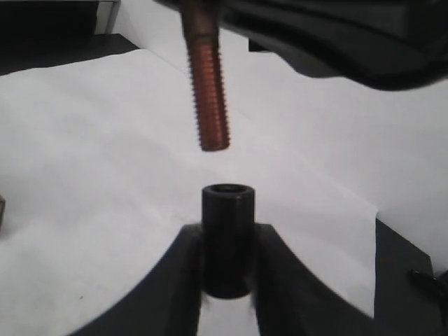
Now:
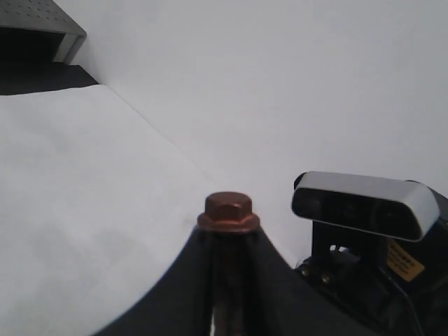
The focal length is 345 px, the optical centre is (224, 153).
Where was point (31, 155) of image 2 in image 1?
[78, 119]
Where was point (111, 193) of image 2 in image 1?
[160, 149]
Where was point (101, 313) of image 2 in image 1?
hidden
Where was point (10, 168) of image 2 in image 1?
[57, 132]
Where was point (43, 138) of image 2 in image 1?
[88, 103]
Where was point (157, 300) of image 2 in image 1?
on the gripper
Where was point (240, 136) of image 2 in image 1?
[292, 76]
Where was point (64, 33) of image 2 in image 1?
[97, 1]
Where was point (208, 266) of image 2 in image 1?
on the gripper
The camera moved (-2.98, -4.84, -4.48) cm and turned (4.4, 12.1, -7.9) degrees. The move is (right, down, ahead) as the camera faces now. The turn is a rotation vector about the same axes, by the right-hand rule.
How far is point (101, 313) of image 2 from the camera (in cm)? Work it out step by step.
Match in image 1: hidden, so can't triangulate
Depth ≈ 38.9 cm
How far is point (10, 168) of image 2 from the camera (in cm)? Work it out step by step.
Match in image 1: (57, 132)
Lens distortion: small
Corrected for the turn = (57, 132) rotated by (-4.4, -12.1, 7.9) degrees = (-40, 126)
Parallax in x = -40 − 10 = -50 px
Pixels from centre = -40 − 224 = -264 px
Depth = (focal length × move right − pixels from centre × move ahead) ÷ parallax = (345 × (-2.98) − (-264) × (-4.48)) ÷ (-50) = (-1028.1 − 1182.72) ÷ (-50) = -2210.82 ÷ (-50) = 44.2 cm
